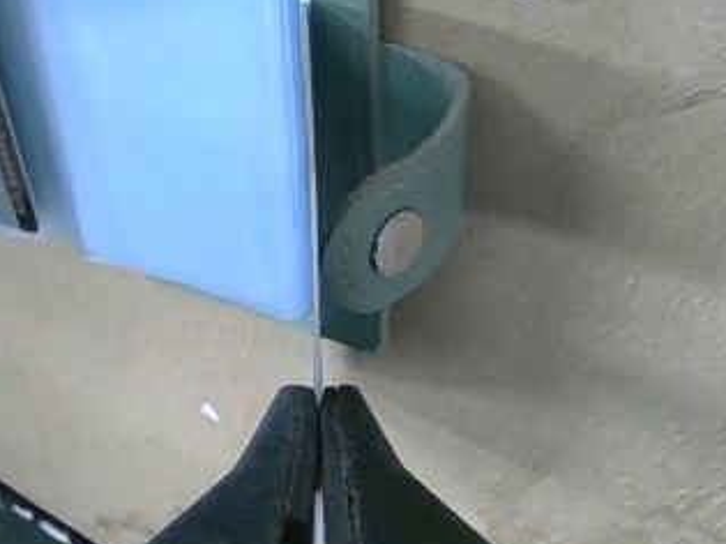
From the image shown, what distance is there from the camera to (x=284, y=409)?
127 mm

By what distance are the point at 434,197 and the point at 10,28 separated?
3.76 inches

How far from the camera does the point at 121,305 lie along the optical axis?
0.242 m

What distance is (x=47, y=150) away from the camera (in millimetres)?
204

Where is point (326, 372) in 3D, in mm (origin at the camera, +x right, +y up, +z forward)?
(-8, -21, 214)

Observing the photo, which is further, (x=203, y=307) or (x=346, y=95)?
(x=203, y=307)

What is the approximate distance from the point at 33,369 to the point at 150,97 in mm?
131

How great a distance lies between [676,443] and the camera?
0.570ft

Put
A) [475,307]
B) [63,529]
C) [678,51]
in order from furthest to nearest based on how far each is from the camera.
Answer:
1. [63,529]
2. [475,307]
3. [678,51]

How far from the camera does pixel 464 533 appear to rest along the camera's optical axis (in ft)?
0.294

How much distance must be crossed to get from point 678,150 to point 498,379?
6.0cm

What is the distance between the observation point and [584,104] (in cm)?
14.9

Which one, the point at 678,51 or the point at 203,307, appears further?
the point at 203,307

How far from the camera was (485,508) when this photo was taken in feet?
0.687

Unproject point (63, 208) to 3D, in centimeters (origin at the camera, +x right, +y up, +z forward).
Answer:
(-6.4, 1.4, 21.3)

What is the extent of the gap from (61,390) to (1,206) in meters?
0.078

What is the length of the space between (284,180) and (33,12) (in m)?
0.059

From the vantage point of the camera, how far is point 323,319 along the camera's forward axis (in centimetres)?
19.0

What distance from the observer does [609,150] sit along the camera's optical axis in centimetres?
15.1

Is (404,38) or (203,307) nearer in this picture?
(404,38)

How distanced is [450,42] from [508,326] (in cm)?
5.3

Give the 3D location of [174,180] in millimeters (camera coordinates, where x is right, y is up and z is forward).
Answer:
(-36, 17, 188)

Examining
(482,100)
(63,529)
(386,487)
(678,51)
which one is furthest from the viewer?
(63,529)
